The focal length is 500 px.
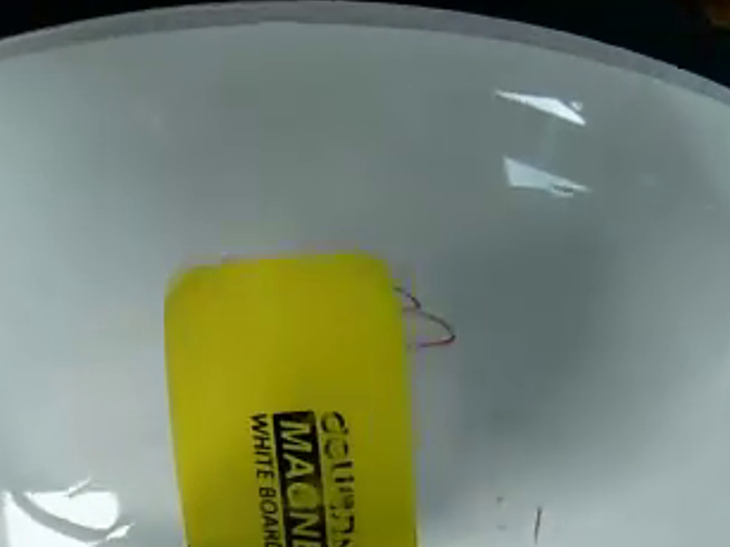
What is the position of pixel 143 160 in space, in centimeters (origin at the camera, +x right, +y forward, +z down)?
(-9.0, 19.0, -4.9)

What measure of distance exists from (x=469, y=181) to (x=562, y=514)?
14.8 centimetres

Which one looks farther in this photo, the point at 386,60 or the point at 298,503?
the point at 386,60

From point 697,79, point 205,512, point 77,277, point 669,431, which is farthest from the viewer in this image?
point 697,79

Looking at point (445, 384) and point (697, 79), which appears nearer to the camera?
point (445, 384)

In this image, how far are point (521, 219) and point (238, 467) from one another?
0.166 m

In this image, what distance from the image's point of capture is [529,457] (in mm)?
188

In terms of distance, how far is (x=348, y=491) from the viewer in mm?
90

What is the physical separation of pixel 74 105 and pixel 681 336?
30.8 centimetres

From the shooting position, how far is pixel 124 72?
0.652 ft

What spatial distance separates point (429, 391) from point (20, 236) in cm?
18.0

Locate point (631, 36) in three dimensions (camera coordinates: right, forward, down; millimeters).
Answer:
(169, 260, -154)

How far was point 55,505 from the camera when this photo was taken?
0.151m

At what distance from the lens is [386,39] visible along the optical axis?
223 millimetres

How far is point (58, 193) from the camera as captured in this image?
181 mm

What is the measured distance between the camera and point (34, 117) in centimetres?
18.7

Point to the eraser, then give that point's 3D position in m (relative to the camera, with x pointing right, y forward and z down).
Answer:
(296,476), at (-0.013, 0.090, 0.039)

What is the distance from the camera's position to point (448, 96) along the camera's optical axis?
0.723ft
